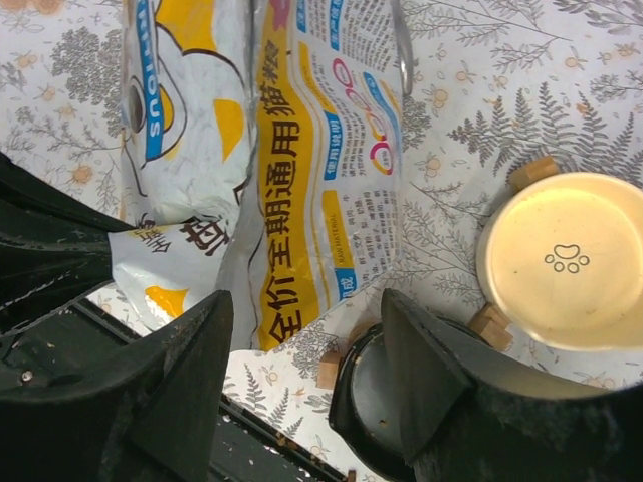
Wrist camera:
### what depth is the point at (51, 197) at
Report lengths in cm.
18.3cm

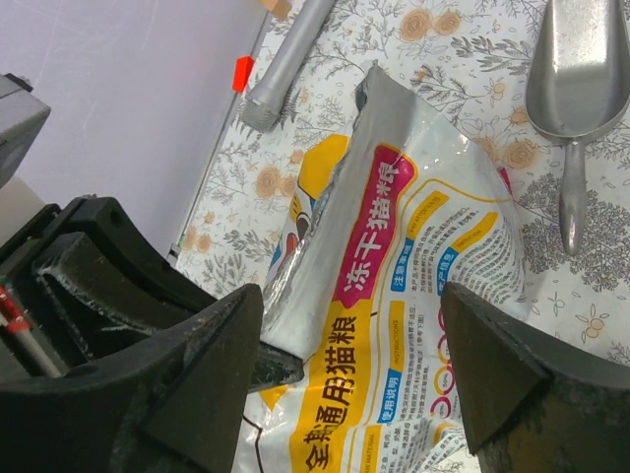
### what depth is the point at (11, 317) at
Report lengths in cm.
15.7cm

